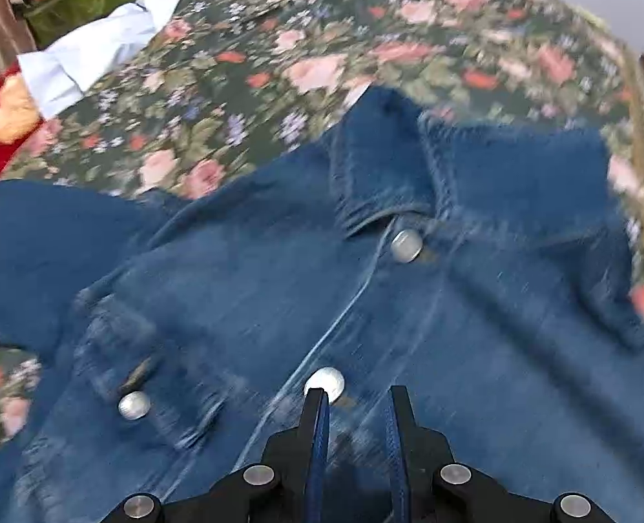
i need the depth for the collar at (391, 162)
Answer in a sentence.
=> The collar at (391, 162) sits 23.8 cm from the camera.
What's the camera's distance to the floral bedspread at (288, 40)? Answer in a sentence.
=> From the viewpoint of this photo, the floral bedspread at (288, 40) is 46.0 cm away.
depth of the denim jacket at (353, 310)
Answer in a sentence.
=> The denim jacket at (353, 310) is at a depth of 21.1 cm.
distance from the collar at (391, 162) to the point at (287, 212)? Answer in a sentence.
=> The distance of the collar at (391, 162) from the point at (287, 212) is about 7.6 cm.
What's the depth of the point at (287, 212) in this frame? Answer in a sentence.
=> Along the camera's viewing axis, the point at (287, 212) is 26.4 cm out.
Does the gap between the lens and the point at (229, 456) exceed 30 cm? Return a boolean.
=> false
